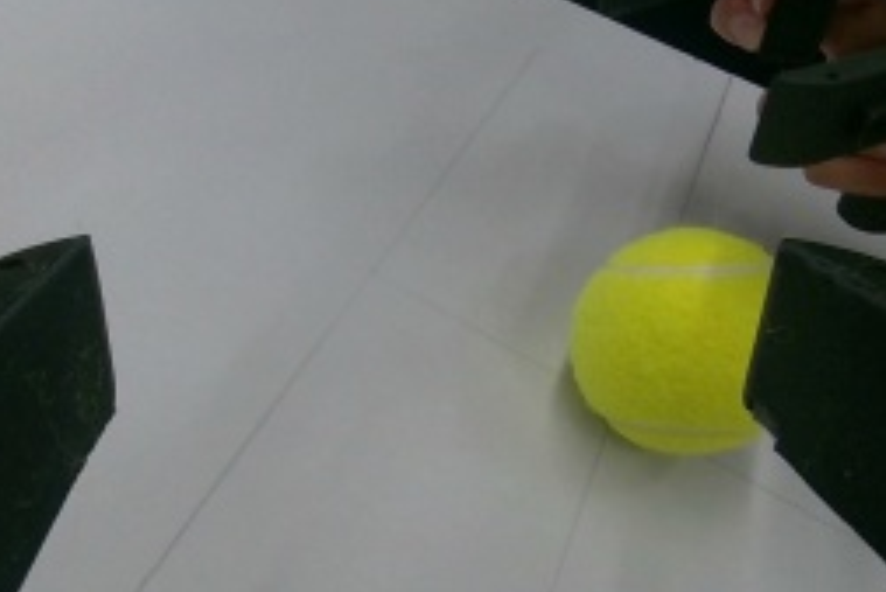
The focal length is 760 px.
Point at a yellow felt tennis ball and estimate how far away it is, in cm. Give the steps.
Pixel: (667, 310)
Edge pixels: (657, 448), (677, 229)
Apparent size = sqrt((677 - 657)^2 + (448 - 229)^2) = 220 px
Physical size ≈ 6.2 cm
Depth = focal length * physical size / apparent size = 760 * 6.2 / 220 = 21.4 cm
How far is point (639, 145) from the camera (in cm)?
34.9
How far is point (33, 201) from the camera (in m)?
0.24
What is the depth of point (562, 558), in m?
0.21
